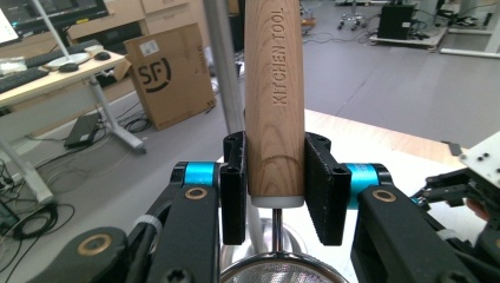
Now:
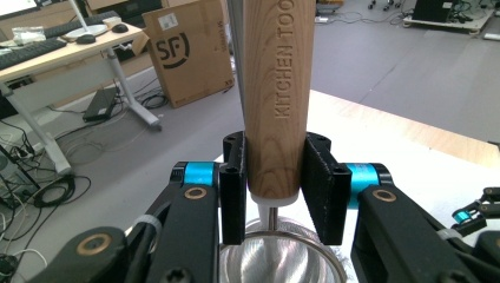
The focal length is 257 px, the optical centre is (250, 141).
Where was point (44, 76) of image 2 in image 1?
[23, 105]
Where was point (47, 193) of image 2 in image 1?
[28, 225]
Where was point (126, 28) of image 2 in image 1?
[109, 56]
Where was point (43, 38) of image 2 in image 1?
[23, 68]
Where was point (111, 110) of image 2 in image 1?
[93, 136]
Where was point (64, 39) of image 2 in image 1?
[46, 68]
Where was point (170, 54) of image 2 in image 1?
[152, 79]
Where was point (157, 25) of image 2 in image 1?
[138, 51]
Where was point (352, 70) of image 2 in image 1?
[326, 85]
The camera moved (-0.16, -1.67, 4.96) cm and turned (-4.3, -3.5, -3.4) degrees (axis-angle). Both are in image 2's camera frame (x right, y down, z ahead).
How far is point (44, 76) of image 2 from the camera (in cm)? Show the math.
Match in image 1: (23, 105)
Lens distortion: small
With the camera's turn undone = (23, 105) rotated by (4.3, 3.5, 3.4) degrees = (49, 75)
Disparity in x = 49 - 44 = 5 px, too small to triangulate
Estimated depth ≈ 151.4 cm
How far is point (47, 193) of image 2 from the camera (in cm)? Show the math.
Match in image 1: (28, 225)
Lens distortion: small
With the camera's turn undone = (28, 225) rotated by (4.3, 3.5, 3.4) degrees = (54, 189)
Disparity in x = 54 - 47 = 7 px, too small to triangulate
Estimated depth ≈ 136.0 cm
